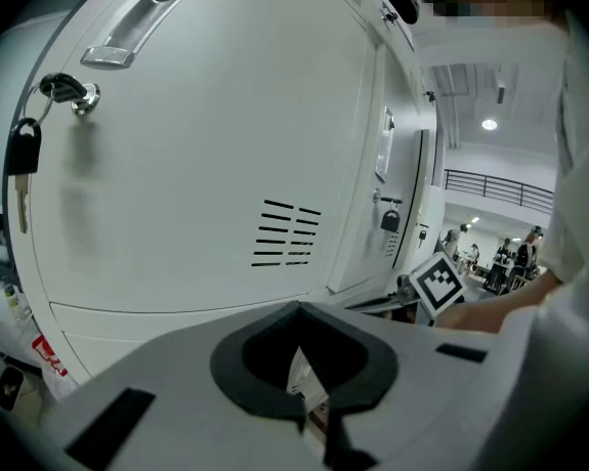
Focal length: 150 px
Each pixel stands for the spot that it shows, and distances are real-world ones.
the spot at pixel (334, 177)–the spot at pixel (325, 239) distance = 6.8 cm
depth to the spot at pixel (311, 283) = 18.1 cm
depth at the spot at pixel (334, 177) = 15.3 cm
